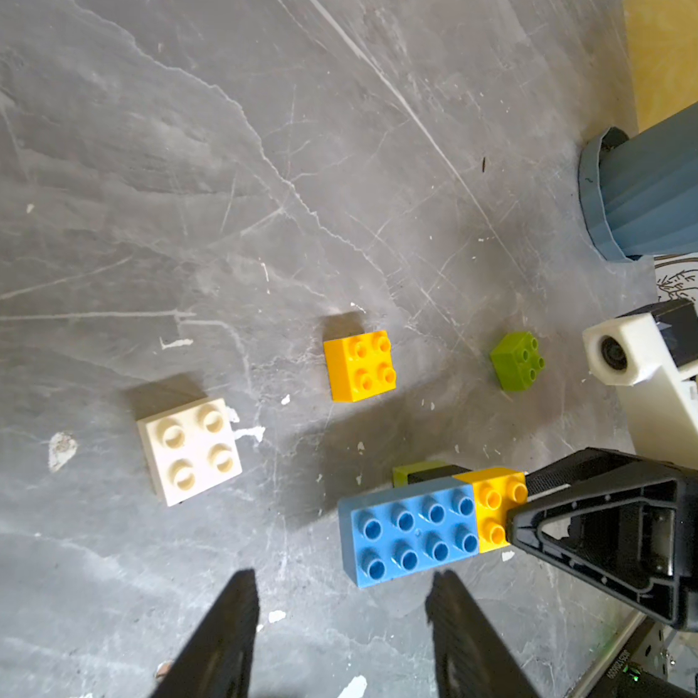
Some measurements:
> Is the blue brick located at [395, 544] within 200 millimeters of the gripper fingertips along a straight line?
Yep
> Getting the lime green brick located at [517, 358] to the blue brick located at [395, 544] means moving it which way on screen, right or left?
Left
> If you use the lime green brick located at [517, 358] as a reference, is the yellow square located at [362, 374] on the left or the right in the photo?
Left
